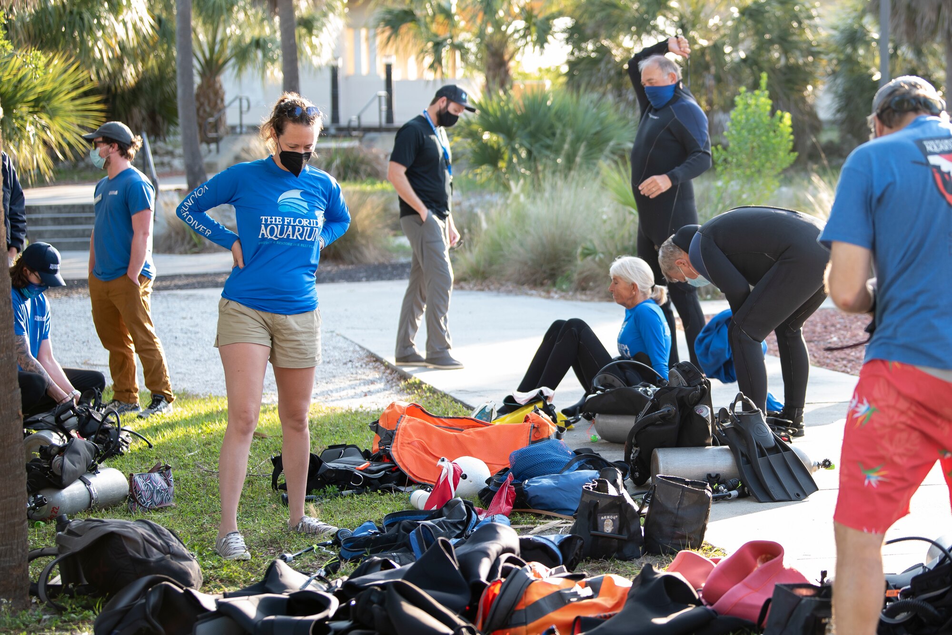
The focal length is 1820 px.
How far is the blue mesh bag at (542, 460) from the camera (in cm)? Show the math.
Edges: (510, 466), (573, 451)
True span: about 31.8 cm
Apparent span = sqrt((573 - 510)^2 + (466 - 451)^2) = 65 px
Depth = focal length * true span / apparent span = 1820 * 31.8 / 65 = 890.4 cm
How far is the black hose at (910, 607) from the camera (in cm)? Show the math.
Edges: (883, 611), (943, 620)
True span: about 17.4 cm
Apparent span = sqrt((943 - 883)^2 + (620 - 611)^2) = 61 px
Depth = focal length * true span / apparent span = 1820 * 17.4 / 61 = 519.1 cm
